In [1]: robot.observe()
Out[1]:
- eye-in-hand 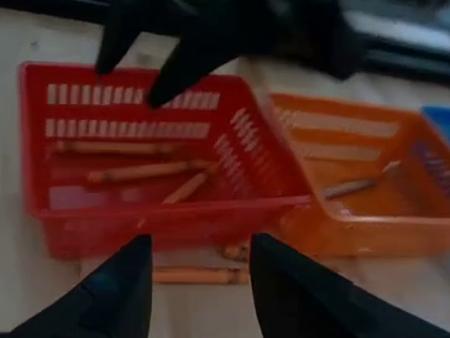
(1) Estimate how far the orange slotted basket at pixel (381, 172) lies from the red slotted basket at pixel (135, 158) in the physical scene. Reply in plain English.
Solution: The direct distance between the red slotted basket at pixel (135, 158) and the orange slotted basket at pixel (381, 172) works out to 8.4 in.
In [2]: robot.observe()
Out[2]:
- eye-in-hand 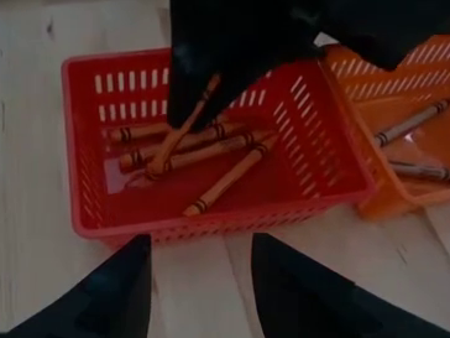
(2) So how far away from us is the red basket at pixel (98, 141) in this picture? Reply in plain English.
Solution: The red basket at pixel (98, 141) lies at roughly 10.0 in from the camera.
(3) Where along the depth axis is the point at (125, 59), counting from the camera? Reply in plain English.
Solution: The estimated depth of the point at (125, 59) from the camera is 9.1 in.
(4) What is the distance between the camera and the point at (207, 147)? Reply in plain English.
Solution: From the lens, the point at (207, 147) is about 10.6 in away.
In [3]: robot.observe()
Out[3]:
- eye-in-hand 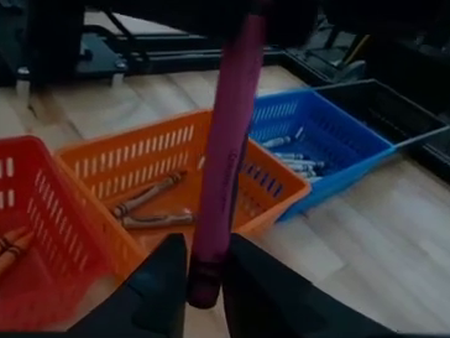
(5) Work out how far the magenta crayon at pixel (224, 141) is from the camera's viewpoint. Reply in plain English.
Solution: From the lens, the magenta crayon at pixel (224, 141) is about 3.4 in away.
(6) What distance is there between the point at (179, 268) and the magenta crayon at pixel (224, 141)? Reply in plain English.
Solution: The direct distance between the point at (179, 268) and the magenta crayon at pixel (224, 141) works out to 1.1 in.
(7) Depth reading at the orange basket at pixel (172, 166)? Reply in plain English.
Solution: The picture puts the orange basket at pixel (172, 166) at a depth of 13.3 in.
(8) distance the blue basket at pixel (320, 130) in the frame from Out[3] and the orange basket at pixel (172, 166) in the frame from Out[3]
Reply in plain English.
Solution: Measured point to point, the blue basket at pixel (320, 130) in the frame from Out[3] and the orange basket at pixel (172, 166) in the frame from Out[3] are 7.5 in apart.
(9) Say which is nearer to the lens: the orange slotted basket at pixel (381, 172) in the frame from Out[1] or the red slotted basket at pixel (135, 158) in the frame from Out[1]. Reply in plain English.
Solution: Checking the orange slotted basket at pixel (381, 172) in the frame from Out[1] against the red slotted basket at pixel (135, 158) in the frame from Out[1], the one with less depth is the red slotted basket.
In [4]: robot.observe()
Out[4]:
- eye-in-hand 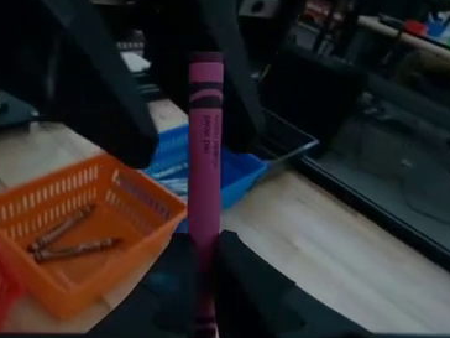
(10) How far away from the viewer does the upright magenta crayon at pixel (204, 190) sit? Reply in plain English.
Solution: From the viewpoint of this photo, the upright magenta crayon at pixel (204, 190) is 3.9 in away.
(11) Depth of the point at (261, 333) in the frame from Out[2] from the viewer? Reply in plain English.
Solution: From where the picture was taken, the point at (261, 333) in the frame from Out[2] is about 8.8 in away.
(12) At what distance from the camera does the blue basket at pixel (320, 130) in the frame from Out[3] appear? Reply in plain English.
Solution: The camera sees the blue basket at pixel (320, 130) in the frame from Out[3] at a depth of 17.9 in.
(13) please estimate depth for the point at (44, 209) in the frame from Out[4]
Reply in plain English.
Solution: The point at (44, 209) in the frame from Out[4] is at a depth of 13.5 in.
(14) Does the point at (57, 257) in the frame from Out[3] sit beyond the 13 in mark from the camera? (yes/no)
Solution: no
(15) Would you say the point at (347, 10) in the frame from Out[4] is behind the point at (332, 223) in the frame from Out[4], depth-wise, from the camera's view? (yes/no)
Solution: yes
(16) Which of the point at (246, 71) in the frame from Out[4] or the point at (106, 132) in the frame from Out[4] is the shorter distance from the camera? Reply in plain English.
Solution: Comparing how far the point at (246, 71) in the frame from Out[4] and the point at (106, 132) in the frame from Out[4] are from the camera, the nearer is the point at (106, 132) in the frame from Out[4].
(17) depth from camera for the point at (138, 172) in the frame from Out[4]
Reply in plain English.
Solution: The range from the camera to the point at (138, 172) in the frame from Out[4] is 15.0 in.
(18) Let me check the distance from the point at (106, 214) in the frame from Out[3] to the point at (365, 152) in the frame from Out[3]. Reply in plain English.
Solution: Measured point to point, the point at (106, 214) in the frame from Out[3] and the point at (365, 152) in the frame from Out[3] are 11.6 in apart.
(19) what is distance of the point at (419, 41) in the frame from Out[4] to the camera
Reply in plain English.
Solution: The estimated depth of the point at (419, 41) in the frame from Out[4] from the camera is 100.3 in.
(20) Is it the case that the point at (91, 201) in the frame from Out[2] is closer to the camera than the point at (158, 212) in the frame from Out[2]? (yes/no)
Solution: yes
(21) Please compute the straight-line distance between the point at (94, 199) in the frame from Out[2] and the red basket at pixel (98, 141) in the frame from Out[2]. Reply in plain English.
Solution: The point at (94, 199) in the frame from Out[2] and the red basket at pixel (98, 141) in the frame from Out[2] are 2.2 in apart.
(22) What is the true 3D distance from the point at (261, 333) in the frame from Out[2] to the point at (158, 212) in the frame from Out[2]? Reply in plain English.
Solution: Going straight from the point at (261, 333) in the frame from Out[2] to the point at (158, 212) in the frame from Out[2] covers 3.6 in.
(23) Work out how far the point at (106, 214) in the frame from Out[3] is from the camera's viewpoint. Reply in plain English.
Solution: Along the camera's viewing axis, the point at (106, 214) in the frame from Out[3] is 8.5 in out.
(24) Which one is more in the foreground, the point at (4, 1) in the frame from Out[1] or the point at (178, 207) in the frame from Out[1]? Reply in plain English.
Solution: Between the point at (4, 1) in the frame from Out[1] and the point at (178, 207) in the frame from Out[1], the one more in the foreground is the point at (178, 207) in the frame from Out[1].
